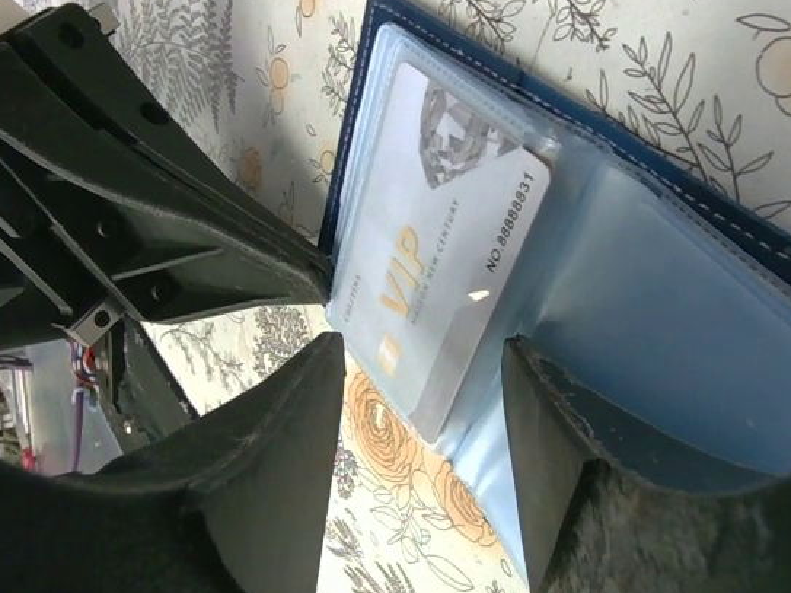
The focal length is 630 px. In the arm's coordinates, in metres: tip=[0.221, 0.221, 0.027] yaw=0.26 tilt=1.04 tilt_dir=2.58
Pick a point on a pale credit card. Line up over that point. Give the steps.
Pale credit card: pixel (452, 193)
Spot straight below the gripper: (451, 339)
Gap right in the picture ≈ 0.001 m
Gap up in the picture ≈ 0.036 m
Picture right, in the arm's axes = (cos(yaw), sin(yaw)) = (cos(0.26), sin(0.26)) = (0.966, 0.257)
Picture up, in the arm's axes = (-sin(yaw), cos(yaw)) = (-0.257, 0.966)
Move = gap right × picture right + gap up × picture up = 0.001 × (0.966, 0.257) + 0.036 × (-0.257, 0.966) = (-0.008, 0.035) m
Target = tip + move = (0.221, 0.221) + (-0.008, 0.035) = (0.213, 0.256) m
Length of the move = √((-0.008)² + 0.035²) = 0.036 m
Already lined up (within 0.02 m)? 0.036 ≥ 0.02, so no
